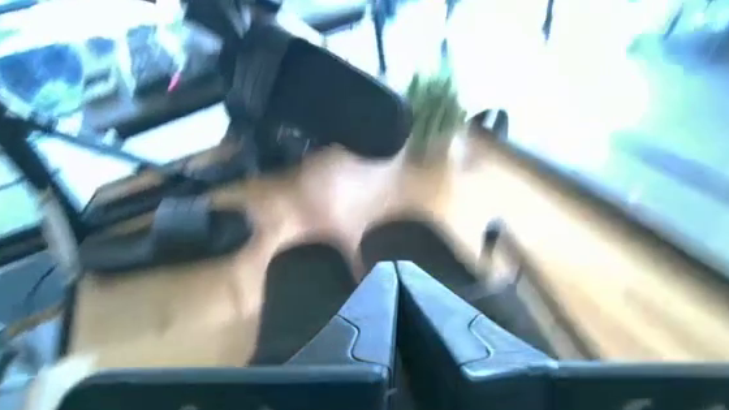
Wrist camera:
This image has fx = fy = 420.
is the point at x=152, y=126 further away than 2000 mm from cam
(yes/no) No.
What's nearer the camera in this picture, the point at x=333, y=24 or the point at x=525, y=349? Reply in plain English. Of the point at x=333, y=24 and the point at x=525, y=349, the shallower in depth is the point at x=525, y=349.
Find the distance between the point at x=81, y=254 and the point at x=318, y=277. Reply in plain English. A straight line from the point at x=81, y=254 to the point at x=318, y=277 would be 513 mm long.
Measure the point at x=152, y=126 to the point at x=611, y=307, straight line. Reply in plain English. The distance of the point at x=152, y=126 from the point at x=611, y=307 is about 1002 mm.
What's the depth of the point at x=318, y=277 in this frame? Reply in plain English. The depth of the point at x=318, y=277 is 344 mm.
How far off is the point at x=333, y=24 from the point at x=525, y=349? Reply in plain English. The point at x=333, y=24 lies at a distance from the point at x=525, y=349 of about 1172 mm.
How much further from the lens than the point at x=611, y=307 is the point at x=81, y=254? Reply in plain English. The depth of the point at x=81, y=254 exceeds that of the point at x=611, y=307 by 172 mm.
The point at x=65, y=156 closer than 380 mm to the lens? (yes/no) No.
